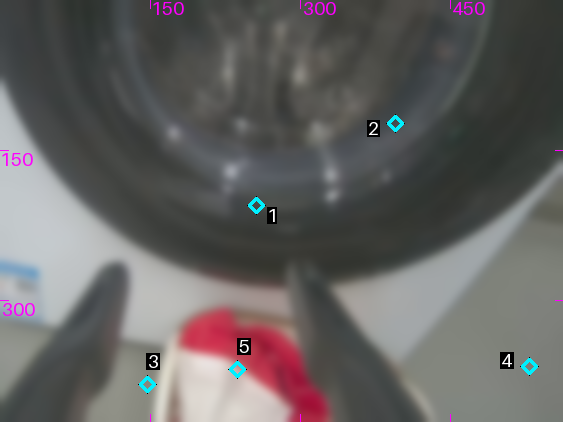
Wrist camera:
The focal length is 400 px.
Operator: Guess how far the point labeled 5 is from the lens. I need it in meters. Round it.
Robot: The distance from the camera to the point labeled 5 comes out to 0.44m.
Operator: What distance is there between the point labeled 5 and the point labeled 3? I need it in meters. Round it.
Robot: Between the point labeled 5 and the point labeled 3, the distance is 0.16m.
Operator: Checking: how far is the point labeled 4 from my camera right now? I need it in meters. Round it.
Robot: The estimated depth of the point labeled 4 from the camera is 0.88m.
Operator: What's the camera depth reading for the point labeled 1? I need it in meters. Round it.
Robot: The point labeled 1 sits 0.43m from the camera.
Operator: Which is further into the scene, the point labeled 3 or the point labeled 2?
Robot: Of the point labeled 3 and the point labeled 2, the one with the larger depth is the point labeled 3.
